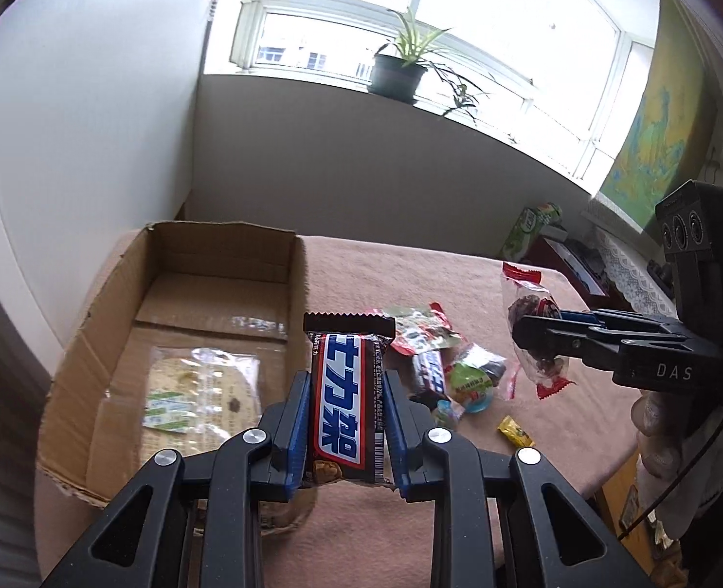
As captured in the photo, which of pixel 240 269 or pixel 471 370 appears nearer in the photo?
pixel 471 370

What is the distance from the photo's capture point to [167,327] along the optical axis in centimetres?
22.7

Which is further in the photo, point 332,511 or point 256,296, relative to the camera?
point 256,296

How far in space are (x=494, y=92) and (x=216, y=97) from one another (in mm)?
1525

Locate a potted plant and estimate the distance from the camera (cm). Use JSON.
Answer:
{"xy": [399, 71], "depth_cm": 59.7}

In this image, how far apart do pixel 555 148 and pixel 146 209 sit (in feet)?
7.59

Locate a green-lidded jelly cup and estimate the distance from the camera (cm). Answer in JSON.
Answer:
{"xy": [472, 388], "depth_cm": 25.6}

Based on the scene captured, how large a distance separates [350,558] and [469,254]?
3.516 feet

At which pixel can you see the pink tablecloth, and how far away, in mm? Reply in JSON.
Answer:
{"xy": [450, 280], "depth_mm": 413}

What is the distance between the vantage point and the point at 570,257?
2.947 ft

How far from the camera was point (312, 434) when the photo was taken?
0.09 metres

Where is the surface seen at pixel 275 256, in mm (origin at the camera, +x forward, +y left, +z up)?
(292, 87, 38)

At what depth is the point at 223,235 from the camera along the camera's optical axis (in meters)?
0.27

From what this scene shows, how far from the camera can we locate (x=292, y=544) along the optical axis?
136 millimetres

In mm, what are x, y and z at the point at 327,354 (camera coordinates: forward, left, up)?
(109, 12, -22)

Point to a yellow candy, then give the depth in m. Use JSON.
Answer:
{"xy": [515, 431], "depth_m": 0.241}

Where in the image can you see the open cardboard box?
(299, 280)

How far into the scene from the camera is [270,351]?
0.24 meters

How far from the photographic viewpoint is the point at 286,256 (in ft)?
0.97

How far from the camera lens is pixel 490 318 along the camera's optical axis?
37.7 cm

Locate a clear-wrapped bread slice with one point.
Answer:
(197, 397)

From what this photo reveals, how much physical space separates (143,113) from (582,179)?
2545 millimetres
